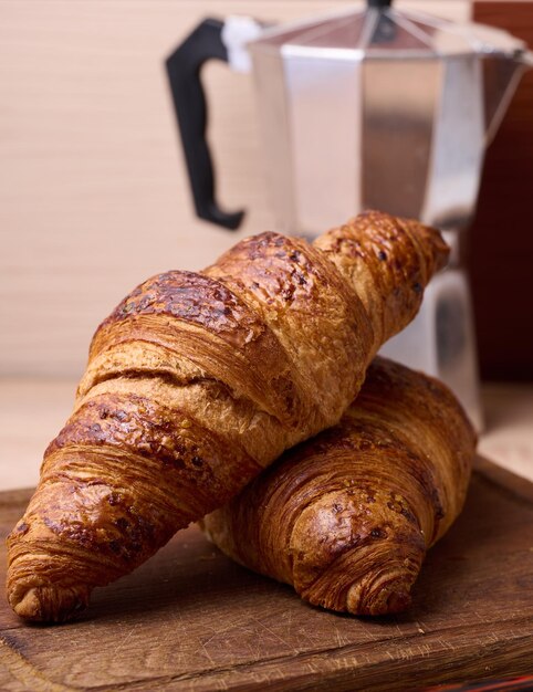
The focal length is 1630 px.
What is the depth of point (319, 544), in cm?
52.4
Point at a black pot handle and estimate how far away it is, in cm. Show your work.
Location: (197, 116)
Edge pixels: (192, 32), (208, 220)
Size in pixels = sqrt((208 - 192)**2 + (220 - 32)**2) = 189 px
Actual size ~ 9.0 cm
Distance = focal length * actual size / size in pixels = 1630 * 9.0 / 189 = 77.6 cm
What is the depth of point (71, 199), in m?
0.895
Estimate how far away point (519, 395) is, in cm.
87.6
